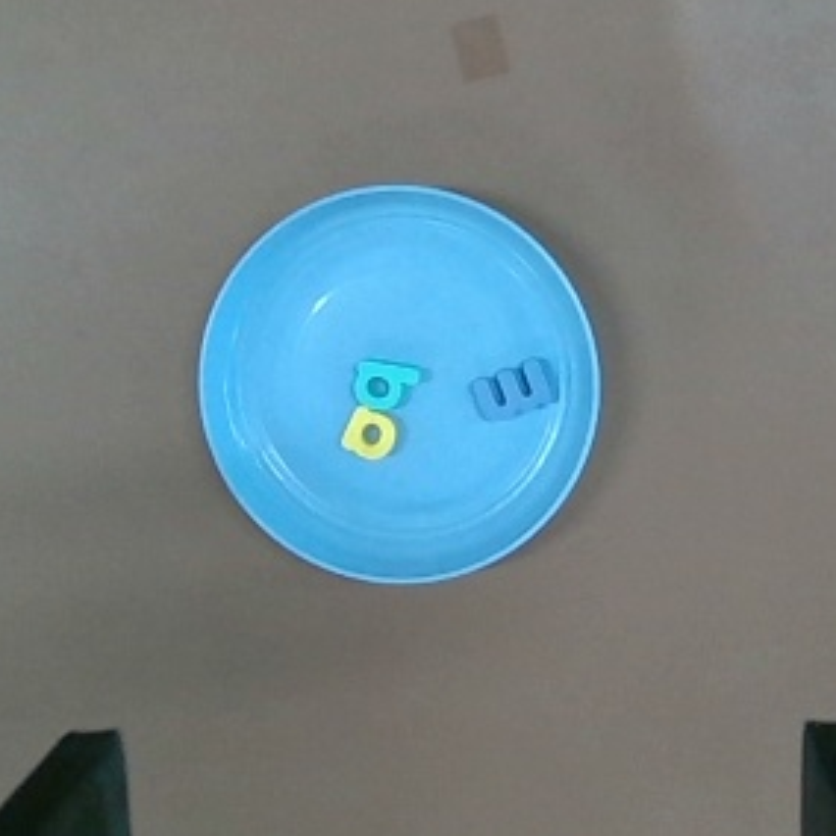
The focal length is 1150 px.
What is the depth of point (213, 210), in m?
0.579
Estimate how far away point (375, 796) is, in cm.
60.5
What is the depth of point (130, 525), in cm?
59.6
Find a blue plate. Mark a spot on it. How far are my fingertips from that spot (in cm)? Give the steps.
Where the fingertips would meet: at (470, 747), depth ≈ 16.4 cm
Blue plate: at (398, 360), depth ≈ 57.8 cm
Ahead = object depth − fingertip depth = 57.8 − 16.4 = 41.4 cm
Right of the fingertips ≈ -6.2 cm
Down from the fingertips ≈ -4.0 cm
Straight-line distance = √(ahead² + right² + down²) = √(41.4² + (-6.2)² + (-4.0)²) = 42.1 cm
